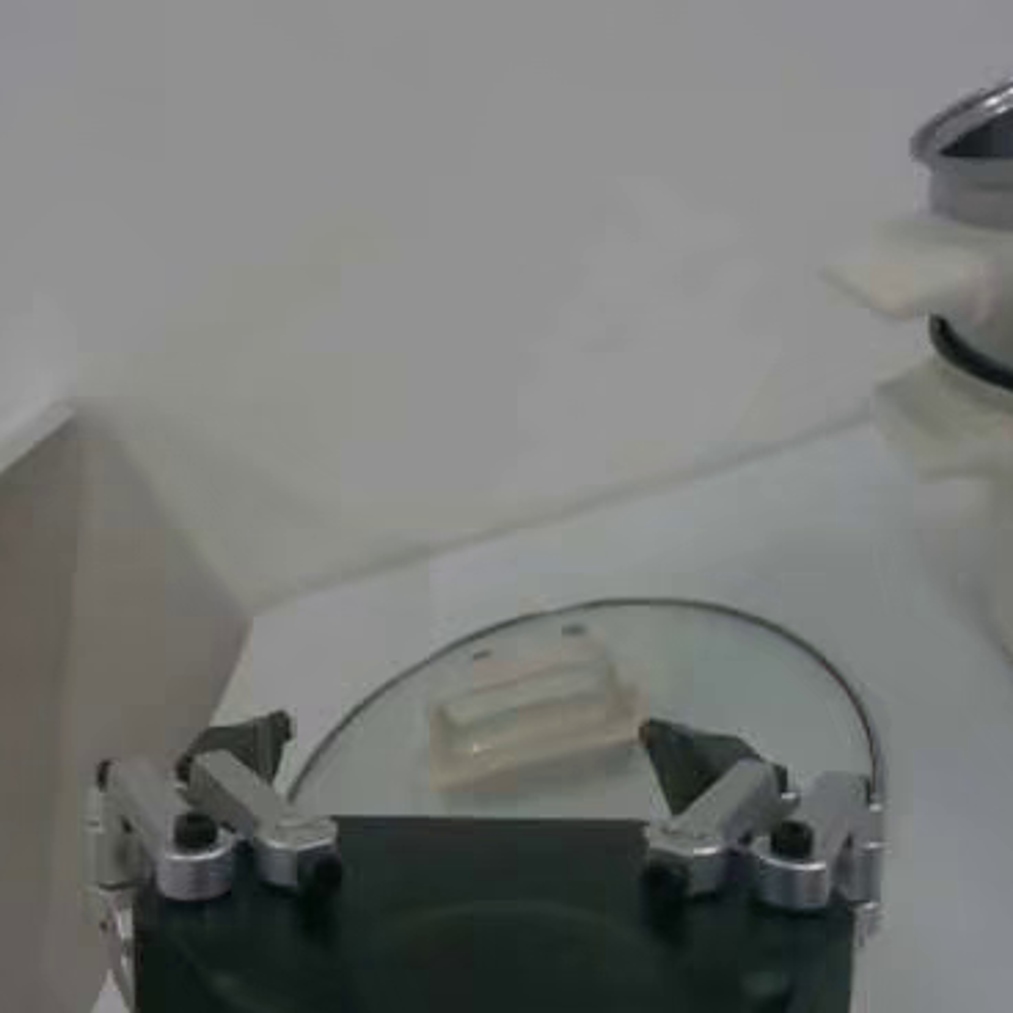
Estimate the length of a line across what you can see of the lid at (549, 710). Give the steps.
Physical size ≈ 26.7 cm
Opposite edges: (353, 710), (862, 710)
Apparent size = 862 - 353 = 509 px
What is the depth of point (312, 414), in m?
0.65
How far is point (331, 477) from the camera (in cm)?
66.3
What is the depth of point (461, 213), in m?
0.58
